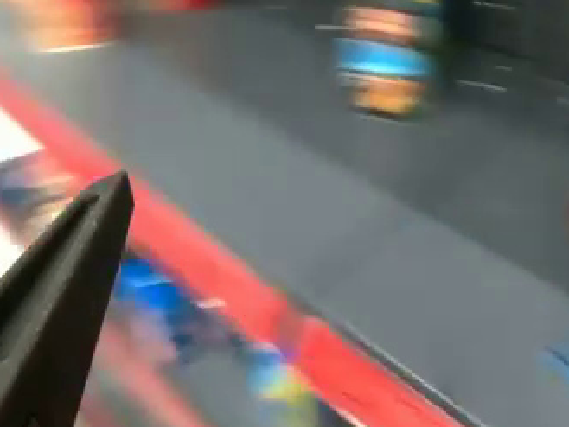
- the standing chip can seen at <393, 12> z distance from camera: 456 millimetres.
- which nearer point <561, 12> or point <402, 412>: Point <402, 412>.
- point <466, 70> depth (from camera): 525 millimetres.
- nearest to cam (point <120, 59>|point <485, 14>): Point <485, 14>.
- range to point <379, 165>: 460 millimetres.
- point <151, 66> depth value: 564 millimetres.
